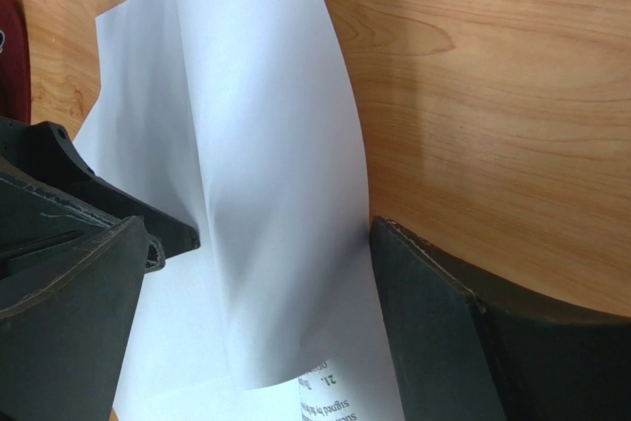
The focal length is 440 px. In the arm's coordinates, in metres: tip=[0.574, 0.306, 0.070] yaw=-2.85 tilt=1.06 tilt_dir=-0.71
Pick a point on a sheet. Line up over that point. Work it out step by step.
Sheet: at (220, 134)
Spot straight below the gripper: (259, 225)
Gap right in the picture ≈ -0.015 m
Gap up in the picture ≈ 0.032 m
Picture right, in the arm's axes = (cos(yaw), sin(yaw)) = (cos(-2.85), sin(-2.85)) = (-0.958, -0.287)
Picture up, in the arm's axes = (-sin(yaw), cos(yaw)) = (0.287, -0.958)
Move = gap right × picture right + gap up × picture up = -0.015 × (-0.958, -0.287) + 0.032 × (0.287, -0.958) = (0.024, -0.026) m
Goal = tip + move = (0.574, 0.306) + (0.024, -0.026) = (0.598, 0.280) m
Length of the move = √(0.024² + (-0.026)²) = 0.035 m
Lined up before moving (within 0.02 m)? 0.035 ≥ 0.02, so no
